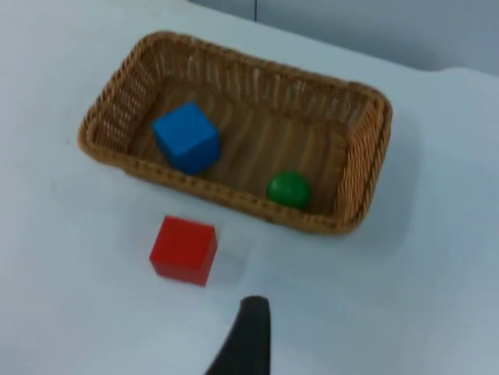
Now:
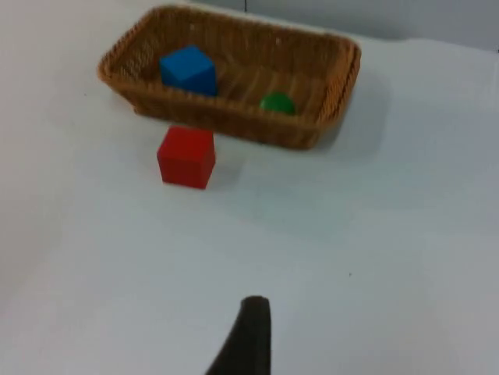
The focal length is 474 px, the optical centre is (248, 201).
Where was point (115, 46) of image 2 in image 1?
[99, 99]
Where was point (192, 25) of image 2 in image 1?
[191, 56]
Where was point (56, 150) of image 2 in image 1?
[34, 225]
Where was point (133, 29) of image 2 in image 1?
[121, 70]
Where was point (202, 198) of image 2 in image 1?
[200, 300]
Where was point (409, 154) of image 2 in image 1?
[439, 241]
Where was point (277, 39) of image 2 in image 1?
[293, 84]
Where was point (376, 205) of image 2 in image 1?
[398, 314]
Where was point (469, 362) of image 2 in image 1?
out of view
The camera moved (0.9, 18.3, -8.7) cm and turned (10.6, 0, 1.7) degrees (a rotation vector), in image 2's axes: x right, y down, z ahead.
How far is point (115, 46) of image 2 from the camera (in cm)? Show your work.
In image 1: (99, 99)
Lens distortion: small
Without the rotation = (99, 99) rotated by (-10.6, 0, -1.7) degrees = (101, 193)
Parallax in y = 193 - 46 = 147 px
Pixels from centre = 193 - 201 = -8 px
Depth = (focal length * move down - pixels from centre * move ahead) / parallax = (474 * 18.3 - (-8) * (-8.7)) / 147 = (8674.2 - 69.6) / 147 = 8604.6 / 147 = 58.5 cm
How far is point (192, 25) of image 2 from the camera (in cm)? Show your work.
In image 1: (191, 56)
Lens distortion: small
Without the rotation = (191, 56) rotated by (-10.6, 0, -1.7) degrees = (190, 149)
Parallax in y = 149 - 25 = 124 px
Pixels from centre = 149 - 201 = -52 px
Depth = (focal length * move down - pixels from centre * move ahead) / parallax = (474 * 18.3 - (-52) * (-8.7)) / 124 = (8674.2 - 452.4) / 124 = 8221.8 / 124 = 66.3 cm
